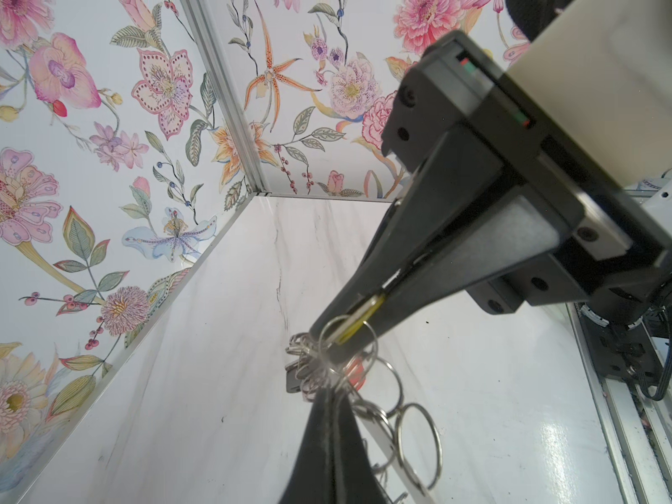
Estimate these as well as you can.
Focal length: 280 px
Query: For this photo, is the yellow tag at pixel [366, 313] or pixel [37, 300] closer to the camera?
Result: The yellow tag at pixel [366, 313].
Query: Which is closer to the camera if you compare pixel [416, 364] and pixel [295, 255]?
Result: Pixel [416, 364].
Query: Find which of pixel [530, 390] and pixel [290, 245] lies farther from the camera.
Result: Pixel [290, 245].
